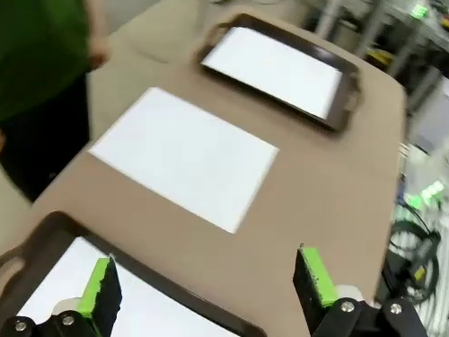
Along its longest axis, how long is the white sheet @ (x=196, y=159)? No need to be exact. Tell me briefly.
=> Looks like 12 inches.
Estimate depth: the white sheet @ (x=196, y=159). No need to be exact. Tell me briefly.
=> 24 inches from the camera.
